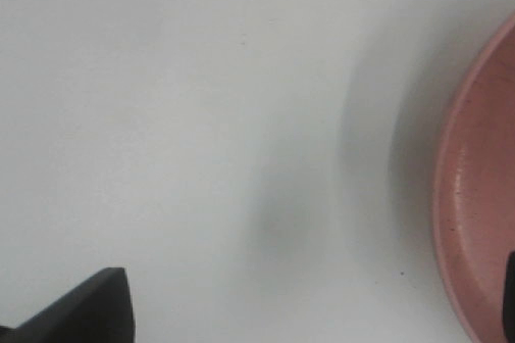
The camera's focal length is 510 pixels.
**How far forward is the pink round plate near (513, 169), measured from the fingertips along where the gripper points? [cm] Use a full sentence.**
In the gripper's forward direction, the gap from the tips to the pink round plate near (513, 169) measures 11 cm.

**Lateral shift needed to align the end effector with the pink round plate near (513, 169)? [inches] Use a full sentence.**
The arm's lateral step to align the jaws with the pink round plate near (513, 169) is 4 in to the right.

